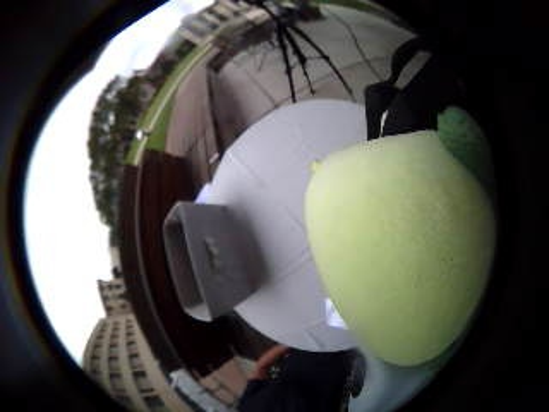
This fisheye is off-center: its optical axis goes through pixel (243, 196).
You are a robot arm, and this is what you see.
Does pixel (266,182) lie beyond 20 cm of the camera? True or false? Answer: true
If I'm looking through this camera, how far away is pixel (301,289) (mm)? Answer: 261
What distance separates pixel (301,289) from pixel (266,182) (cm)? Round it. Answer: 29
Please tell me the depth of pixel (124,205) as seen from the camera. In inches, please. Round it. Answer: 40
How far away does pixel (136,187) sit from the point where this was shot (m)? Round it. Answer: 1.13
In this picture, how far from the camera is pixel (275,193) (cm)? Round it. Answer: 34
